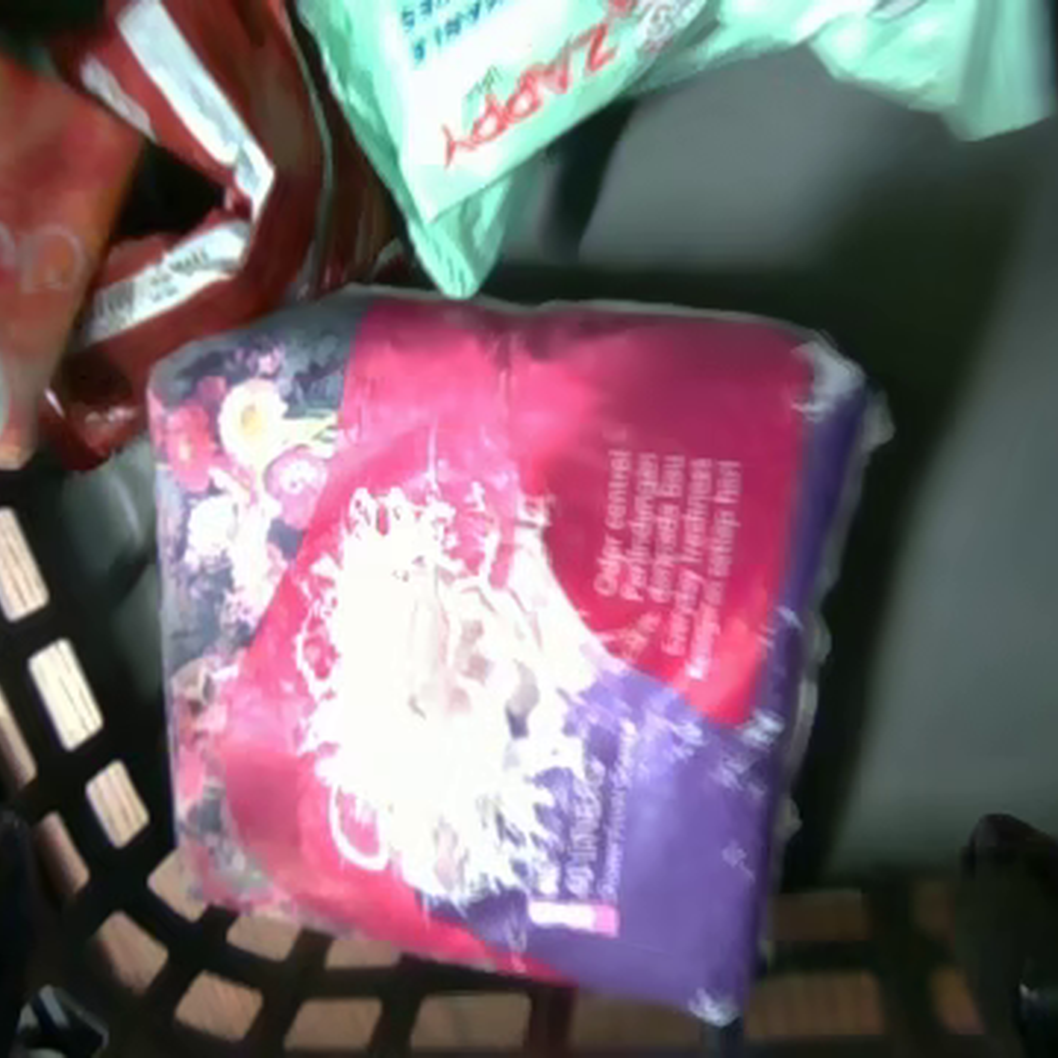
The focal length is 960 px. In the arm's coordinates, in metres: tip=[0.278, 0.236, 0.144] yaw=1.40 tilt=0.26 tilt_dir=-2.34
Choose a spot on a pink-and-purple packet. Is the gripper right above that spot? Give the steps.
Pink-and-purple packet: at (506, 501)
Spot straight below the gripper: (570, 619)
Offset right in the picture ~ -0.011 m
Offset up in the picture ~ 0.019 m
Picture right, in the arm's axes = (cos(yaw), sin(yaw)) = (cos(1.40), sin(1.40)) = (0.170, 0.985)
Picture up, in the arm's axes = (-sin(yaw), cos(yaw)) = (-0.985, 0.170)
Move = offset right * picture right + offset up * picture up = -0.011 * (0.170, 0.985) + 0.019 * (-0.985, 0.170) = (-0.021, -0.008) m
New position = tip + move = (0.278, 0.236) + (-0.021, -0.008) = (0.257, 0.228) m
Distance to move = sqrt((-0.021)**2 + (-0.008)**2) = 0.022 m
Lined up (within 0.02 m)? 0.022 >= 0.02, so no
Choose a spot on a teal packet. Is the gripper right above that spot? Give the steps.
Teal packet: at (468, 77)
Spot straight below the gripper: (570, 619)
Offset right in the picture ~ -0.023 m
Offset up in the picture ~ 0.084 m
Picture right, in the arm's axes = (cos(yaw), sin(yaw)) = (cos(1.40), sin(1.40)) = (0.170, 0.985)
Picture up, in the arm's axes = (-sin(yaw), cos(yaw)) = (-0.985, 0.170)
Move = offset right * picture right + offset up * picture up = -0.023 * (0.170, 0.985) + 0.084 * (-0.985, 0.170) = (-0.087, -0.008) m
New position = tip + move = (0.278, 0.236) + (-0.087, -0.008) = (0.191, 0.228) m
Distance to move = sqrt((-0.087)**2 + (-0.008)**2) = 0.087 m
Lined up (within 0.02 m)? 0.087 >= 0.02, so no
